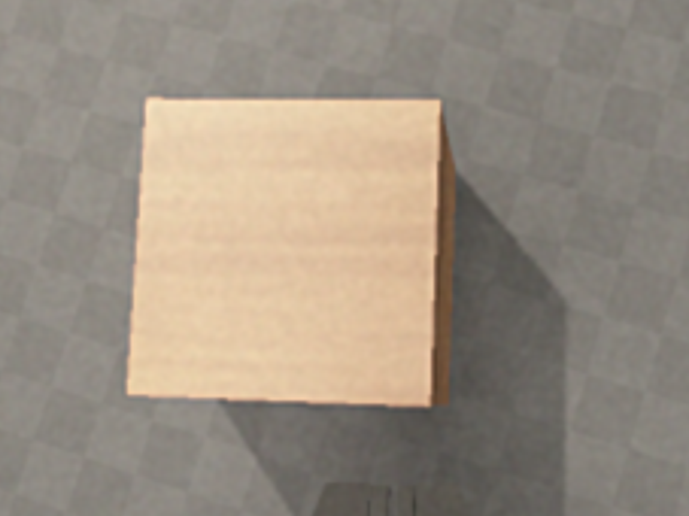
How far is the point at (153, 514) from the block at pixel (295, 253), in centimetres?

~7.2 centimeters

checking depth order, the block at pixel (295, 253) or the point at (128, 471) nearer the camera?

the block at pixel (295, 253)

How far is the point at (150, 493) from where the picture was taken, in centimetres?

~19.5 centimeters

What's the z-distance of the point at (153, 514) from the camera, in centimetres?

~19.4 centimeters

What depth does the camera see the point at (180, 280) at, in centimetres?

~15.3 centimeters

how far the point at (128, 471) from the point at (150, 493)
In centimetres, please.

~0.6 centimeters

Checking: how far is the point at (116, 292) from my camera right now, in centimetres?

~20.2 centimeters

